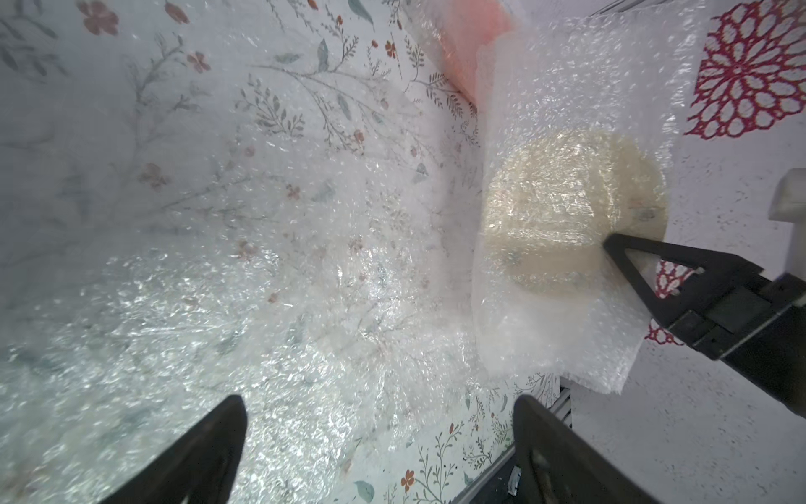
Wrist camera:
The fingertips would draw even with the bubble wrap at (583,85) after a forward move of 24 cm.
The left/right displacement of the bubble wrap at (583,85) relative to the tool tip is 19 cm to the right.
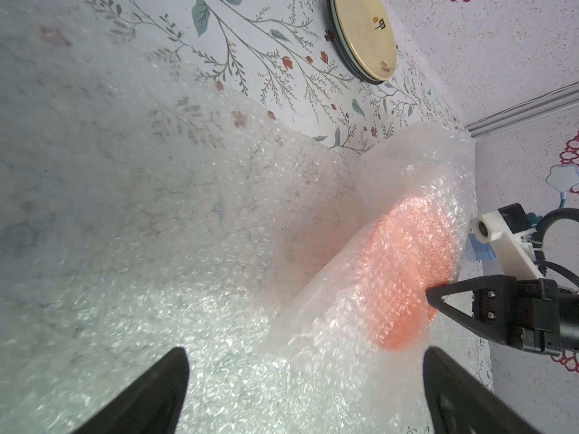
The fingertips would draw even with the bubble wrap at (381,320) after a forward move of 10 cm.
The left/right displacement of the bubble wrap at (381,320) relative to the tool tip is 7 cm to the right.
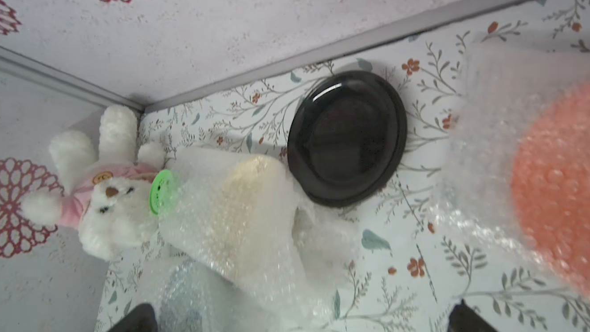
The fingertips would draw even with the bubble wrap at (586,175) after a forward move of 12 cm.
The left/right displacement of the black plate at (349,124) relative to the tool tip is 5 cm to the right.
